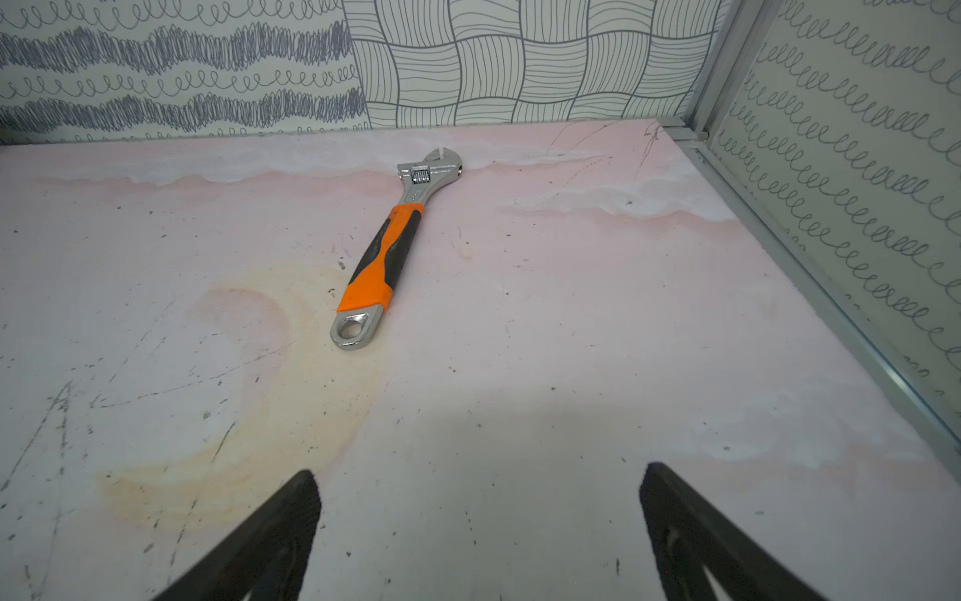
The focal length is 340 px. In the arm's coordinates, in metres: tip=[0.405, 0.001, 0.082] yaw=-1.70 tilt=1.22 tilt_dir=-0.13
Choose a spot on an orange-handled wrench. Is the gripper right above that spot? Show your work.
Orange-handled wrench: pixel (425, 176)
Spot straight below the gripper: (476, 535)
Error right in the picture ≈ -0.045 m
Error up in the picture ≈ 0.235 m
Picture right, in the arm's axes = (cos(yaw), sin(yaw)) = (cos(-1.70), sin(-1.70)) = (-0.129, -0.992)
Picture up, in the arm's axes = (-sin(yaw), cos(yaw)) = (0.992, -0.129)
Move = error right × picture right + error up × picture up = -0.045 × (-0.129, -0.992) + 0.235 × (0.992, -0.129) = (0.239, 0.014) m
Target = tip + move = (0.405, 0.001) + (0.239, 0.014) = (0.644, 0.015) m
Distance to move = √(0.239² + 0.014²) = 0.239 m
Lined up (within 0.02 m)? 0.239 ≥ 0.02, so no
